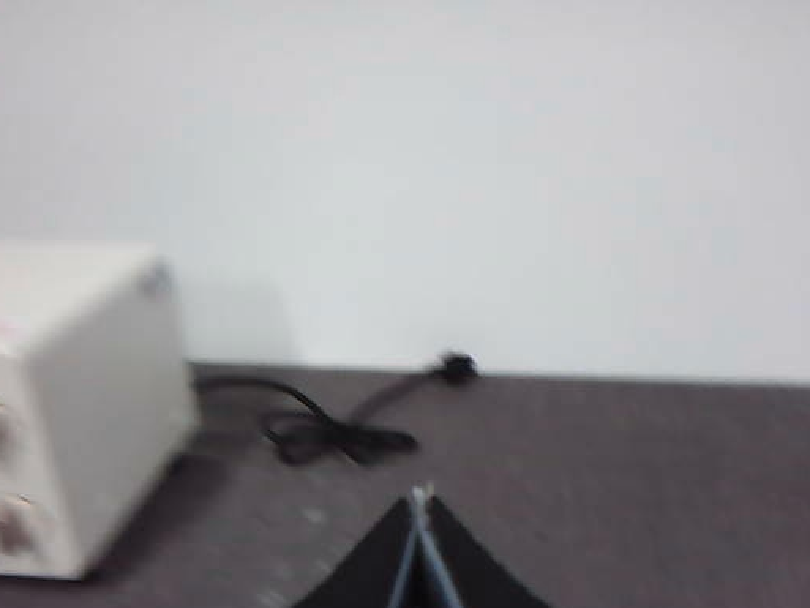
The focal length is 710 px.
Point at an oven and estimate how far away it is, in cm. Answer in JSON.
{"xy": [38, 403], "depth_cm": 43.1}
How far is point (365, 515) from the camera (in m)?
0.587
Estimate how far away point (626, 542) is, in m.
0.556
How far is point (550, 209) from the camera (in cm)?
71.7
